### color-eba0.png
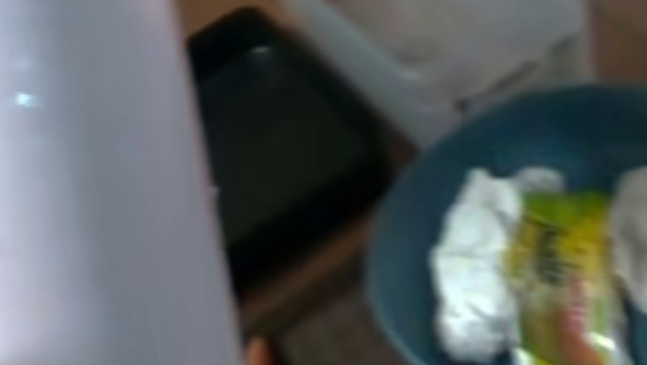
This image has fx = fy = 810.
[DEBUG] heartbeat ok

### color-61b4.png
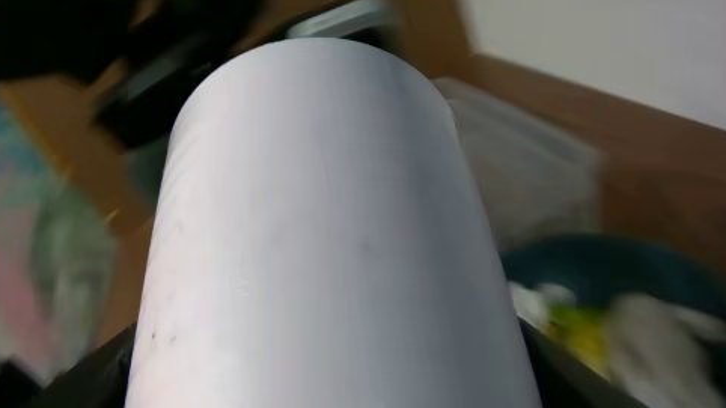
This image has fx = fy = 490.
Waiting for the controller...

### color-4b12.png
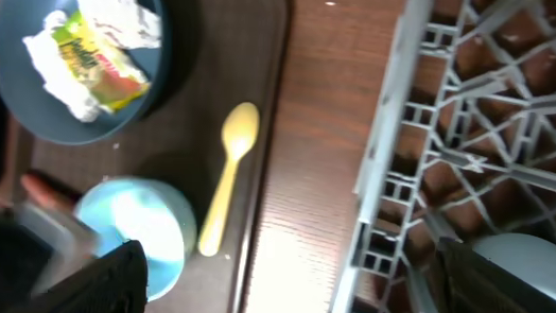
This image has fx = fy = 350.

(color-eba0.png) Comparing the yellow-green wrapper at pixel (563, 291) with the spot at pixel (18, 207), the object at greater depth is the yellow-green wrapper at pixel (563, 291).
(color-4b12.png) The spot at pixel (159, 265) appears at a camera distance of 34.6cm.
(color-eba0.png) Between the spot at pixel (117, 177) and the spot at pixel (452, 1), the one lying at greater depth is the spot at pixel (452, 1).
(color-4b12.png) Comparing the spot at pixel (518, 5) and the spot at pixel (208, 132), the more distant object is the spot at pixel (208, 132).
